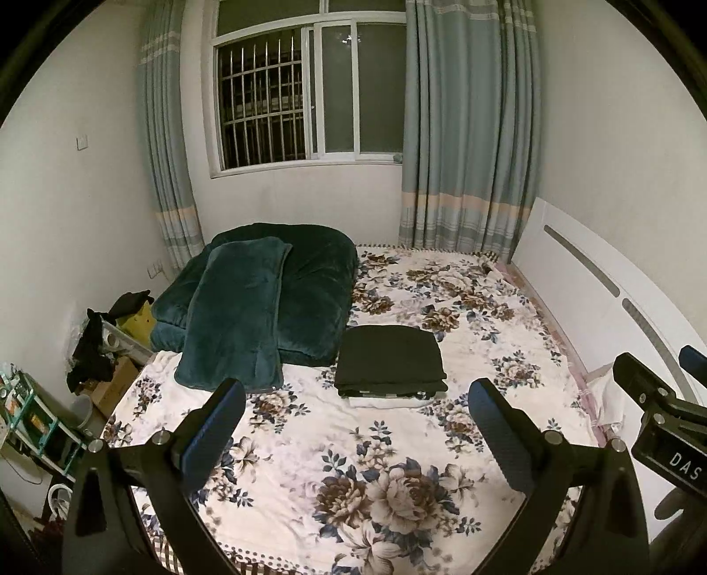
Question: What's the z-distance of the spot at pixel (x=226, y=109) from the camera?
Answer: 142.7 centimeters

Question: Which object, the spot at pixel (x=363, y=132) or the spot at pixel (x=486, y=312), has more distance to the camera?
Answer: the spot at pixel (x=363, y=132)

Question: Check which of the spot at pixel (x=347, y=71) and the spot at pixel (x=452, y=340) is farther from the camera.
Answer: the spot at pixel (x=347, y=71)

Question: Depth of the spot at pixel (x=296, y=356) from the viewer?
Answer: 86.1 centimeters

Question: How much distance separates the camera from the spot at pixel (x=322, y=274)?
Answer: 104.0 centimeters

